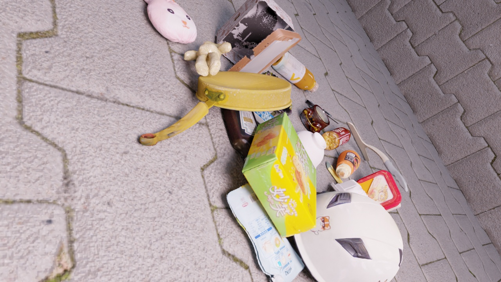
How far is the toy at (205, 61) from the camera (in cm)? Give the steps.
Edge pixels: (185, 52), (229, 51)
Physical size: about 9.4 cm
Size in pixels = sqrt((229 - 185)^2 + (52 - 51)^2) = 44 px
Focal length: about 360 px
Depth = focal length * physical size / size in pixels = 360 * 9.4 / 44 = 76.9 cm
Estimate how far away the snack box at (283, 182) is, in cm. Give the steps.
Edge pixels: (258, 125), (313, 228)
Physical size: about 22.7 cm
Size in pixels = sqrt((313 - 258)^2 + (228 - 125)^2) = 117 px
Depth = focal length * physical size / size in pixels = 360 * 22.7 / 117 = 69.8 cm
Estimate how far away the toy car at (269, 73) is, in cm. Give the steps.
Edge pixels: (268, 70), (277, 114)
Physical size: about 12.4 cm
Size in pixels = sqrt((277 - 268)^2 + (114 - 70)^2) = 45 px
Depth = focal length * physical size / size in pixels = 360 * 12.4 / 45 = 99.2 cm
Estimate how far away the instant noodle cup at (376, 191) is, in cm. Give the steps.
Edge pixels: (372, 173), (389, 211)
Physical size: about 12.7 cm
Size in pixels = sqrt((389 - 372)^2 + (211 - 173)^2) = 42 px
Depth = focal length * physical size / size in pixels = 360 * 12.7 / 42 = 108.9 cm
